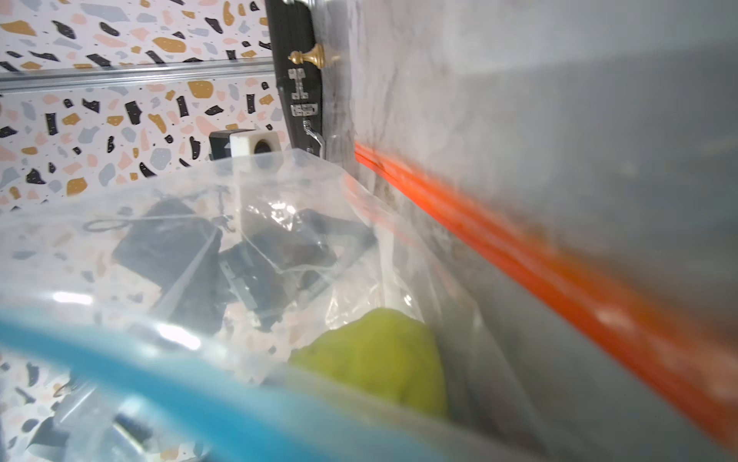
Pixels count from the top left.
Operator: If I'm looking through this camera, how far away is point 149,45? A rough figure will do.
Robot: 66 centimetres
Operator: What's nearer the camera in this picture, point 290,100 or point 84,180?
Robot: point 290,100
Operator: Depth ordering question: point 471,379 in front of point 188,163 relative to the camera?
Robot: yes
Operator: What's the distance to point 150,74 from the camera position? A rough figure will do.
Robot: 72 centimetres
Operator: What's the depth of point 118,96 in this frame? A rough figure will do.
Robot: 71 centimetres
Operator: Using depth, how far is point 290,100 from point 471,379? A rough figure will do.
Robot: 41 centimetres
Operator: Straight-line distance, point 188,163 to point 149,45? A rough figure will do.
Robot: 28 centimetres
